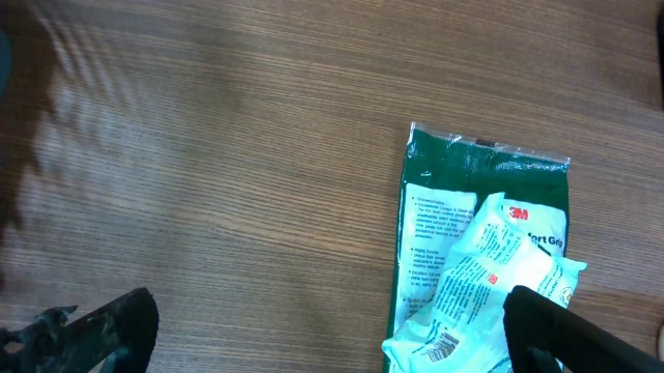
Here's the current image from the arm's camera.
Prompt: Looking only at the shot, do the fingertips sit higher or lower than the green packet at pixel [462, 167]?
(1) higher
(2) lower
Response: (2) lower

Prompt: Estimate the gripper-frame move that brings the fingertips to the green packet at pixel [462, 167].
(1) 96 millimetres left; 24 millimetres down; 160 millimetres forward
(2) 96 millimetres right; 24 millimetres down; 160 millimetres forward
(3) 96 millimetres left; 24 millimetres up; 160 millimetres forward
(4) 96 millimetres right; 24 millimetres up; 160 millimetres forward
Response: (2) 96 millimetres right; 24 millimetres down; 160 millimetres forward

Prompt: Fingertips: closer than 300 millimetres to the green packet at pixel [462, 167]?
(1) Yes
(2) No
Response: (1) Yes

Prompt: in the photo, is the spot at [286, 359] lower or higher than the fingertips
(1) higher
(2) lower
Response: (2) lower

